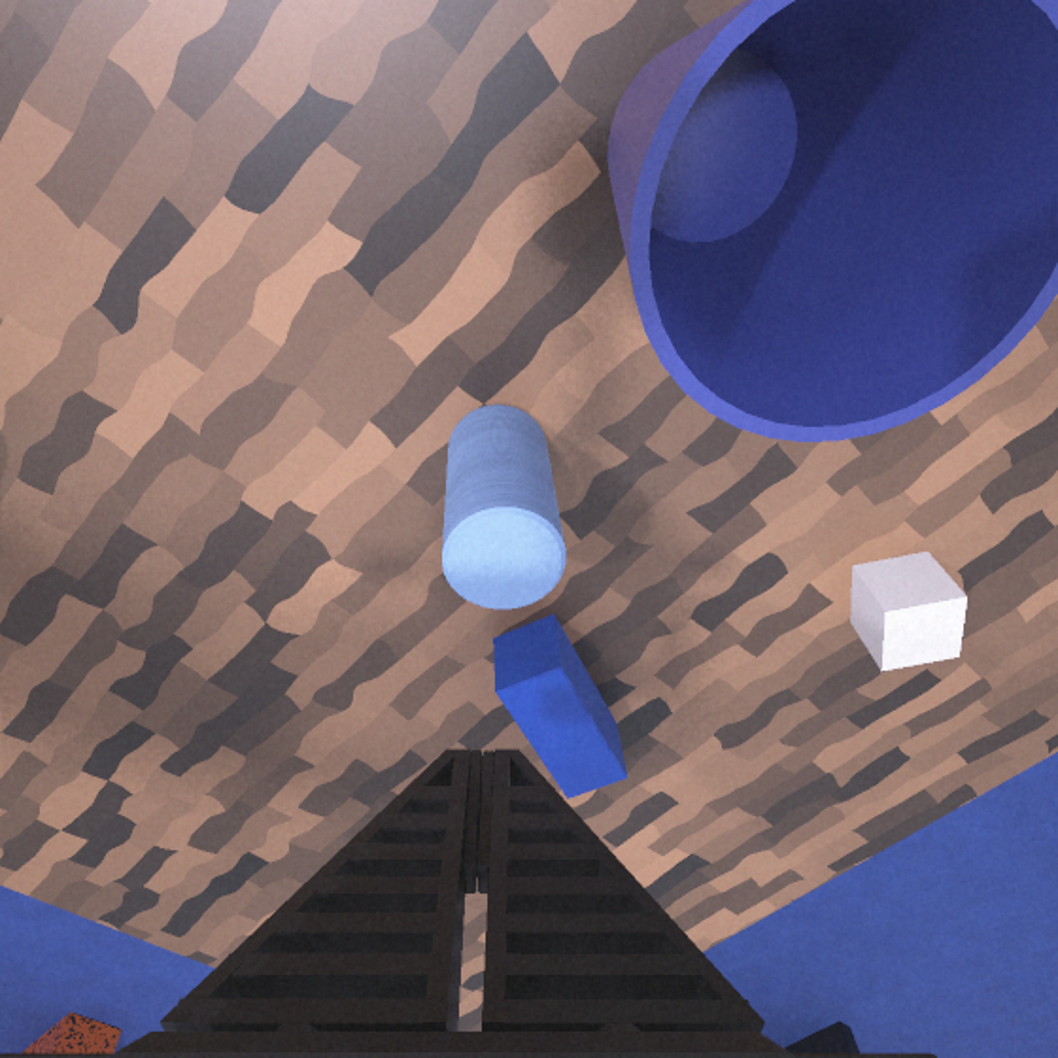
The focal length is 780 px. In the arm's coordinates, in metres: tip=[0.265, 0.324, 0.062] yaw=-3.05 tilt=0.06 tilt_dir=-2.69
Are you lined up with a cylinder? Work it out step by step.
Cylinder: pixel (501, 511)
Where the gripper would land: (480, 555)
Error right in the picture ≈ 0.005 m
Error up in the picture ≈ 0.013 m
Picture right, in the arm's axes = (cos(yaw), sin(yaw)) = (cos(-3.05), sin(-3.05)) = (-0.996, -0.091)
Picture up, in the arm's axes = (-sin(yaw), cos(yaw)) = (0.091, -0.996)
Move = error right × picture right + error up × picture up = 0.005 × (-0.996, -0.091) + 0.013 × (0.091, -0.996) = (-0.004, -0.013) m
New position = tip + move = (0.265, 0.324) + (-0.004, -0.013) = (0.261, 0.311) m
Length of the move = √((-0.004)² + (-0.013)²) = 0.014 m
Lined up (within 0.02 m)? 0.014 < 0.02, so yes
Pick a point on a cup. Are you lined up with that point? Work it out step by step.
Cup: pixel (841, 204)
Where the gripper would land: (480, 555)
Error right in the picture ≈ 0.085 m
Error up in the picture ≈ 0.076 m
Picture right, in the arm's axes = (cos(yaw), sin(yaw)) = (cos(-3.05), sin(-3.05)) = (-0.996, -0.091)
Picture up, in the arm's axes = (-sin(yaw), cos(yaw)) = (0.091, -0.996)
Move = error right × picture right + error up × picture up = 0.085 × (-0.996, -0.091) + 0.076 × (0.091, -0.996) = (-0.078, -0.083) m
New position = tip + move = (0.265, 0.324) + (-0.078, -0.083) = (0.187, 0.241) m
Length of the move = √((-0.078)² + (-0.083)²) = 0.114 m
Lined up (within 0.02 m)? 0.114 ≥ 0.02, so no
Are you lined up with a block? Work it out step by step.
Block: pixel (558, 707)
Where the gripper would land: (480, 555)
Error right in the picture ≈ 0.025 m
Error up in the picture ≈ -0.087 m
Picture right, in the arm's axes = (cos(yaw), sin(yaw)) = (cos(-3.05), sin(-3.05)) = (-0.996, -0.091)
Picture up, in the arm's axes = (-sin(yaw), cos(yaw)) = (0.091, -0.996)
Move = error right × picture right + error up × picture up = 0.025 × (-0.996, -0.091) + (-0.087) × (0.091, -0.996) = (-0.033, 0.084) m
New position = tip + move = (0.265, 0.324) + (-0.033, 0.084) = (0.232, 0.408) m
Length of the move = √((-0.033)² + 0.084²) = 0.090 m
Lined up (within 0.02 m)? 0.090 ≥ 0.02, so no
